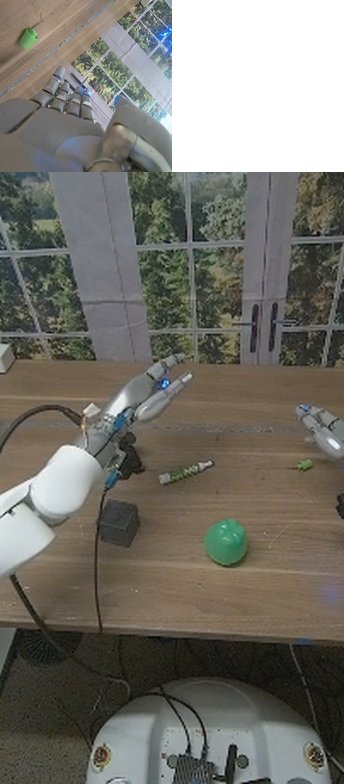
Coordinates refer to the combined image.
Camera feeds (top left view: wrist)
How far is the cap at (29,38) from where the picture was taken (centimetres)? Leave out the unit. 16.4
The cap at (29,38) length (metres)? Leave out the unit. 0.030
